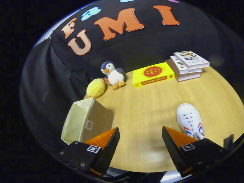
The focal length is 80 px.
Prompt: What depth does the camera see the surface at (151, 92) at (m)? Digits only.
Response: 0.432

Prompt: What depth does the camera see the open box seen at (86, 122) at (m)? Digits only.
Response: 0.264

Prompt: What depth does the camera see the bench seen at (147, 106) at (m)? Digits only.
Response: 0.369

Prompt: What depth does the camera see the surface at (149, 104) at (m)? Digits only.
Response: 0.377

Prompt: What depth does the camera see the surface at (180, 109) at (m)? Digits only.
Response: 0.240

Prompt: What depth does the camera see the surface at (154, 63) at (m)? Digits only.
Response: 0.679

